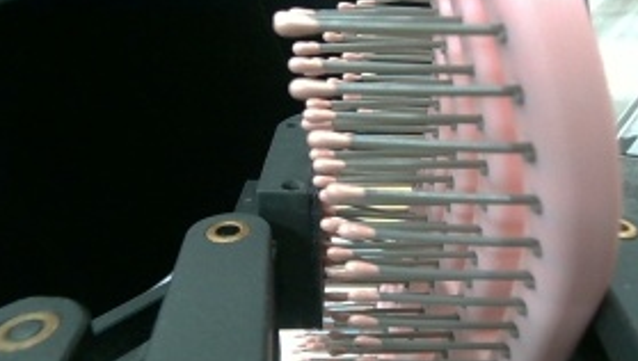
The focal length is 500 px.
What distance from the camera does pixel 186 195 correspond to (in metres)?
1.265

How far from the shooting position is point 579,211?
2.15 inches

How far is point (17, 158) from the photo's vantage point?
3.413 feet

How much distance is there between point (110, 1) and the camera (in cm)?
107.7

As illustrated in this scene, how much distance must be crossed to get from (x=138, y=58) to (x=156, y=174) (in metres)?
0.273

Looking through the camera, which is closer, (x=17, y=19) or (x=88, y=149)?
(x=17, y=19)

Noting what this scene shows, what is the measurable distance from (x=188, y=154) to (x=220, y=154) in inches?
3.32

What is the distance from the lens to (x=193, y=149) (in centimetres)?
125.3

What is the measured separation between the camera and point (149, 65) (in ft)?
3.771

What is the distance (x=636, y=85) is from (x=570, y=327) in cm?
221.2

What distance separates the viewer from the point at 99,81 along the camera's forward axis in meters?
1.098

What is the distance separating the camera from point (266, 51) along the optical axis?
51.79 inches

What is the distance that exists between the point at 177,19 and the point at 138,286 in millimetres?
644

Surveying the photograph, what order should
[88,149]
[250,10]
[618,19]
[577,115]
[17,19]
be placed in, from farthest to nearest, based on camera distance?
[618,19], [250,10], [88,149], [17,19], [577,115]

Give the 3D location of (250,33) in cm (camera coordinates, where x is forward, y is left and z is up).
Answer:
(127.6, 17.3, 37.8)

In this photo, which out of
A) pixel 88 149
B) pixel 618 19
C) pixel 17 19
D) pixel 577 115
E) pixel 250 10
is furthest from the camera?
pixel 618 19

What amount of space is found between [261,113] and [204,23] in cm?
27.0

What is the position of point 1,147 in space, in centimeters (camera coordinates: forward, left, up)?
(102.2, 62.6, 6.6)

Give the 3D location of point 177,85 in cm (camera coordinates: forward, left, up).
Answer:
(119.5, 33.3, 22.5)

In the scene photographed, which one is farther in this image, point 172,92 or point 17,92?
point 172,92

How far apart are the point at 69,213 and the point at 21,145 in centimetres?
17.3

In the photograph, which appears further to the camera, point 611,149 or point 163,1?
point 163,1

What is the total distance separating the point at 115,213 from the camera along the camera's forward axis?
3.852ft
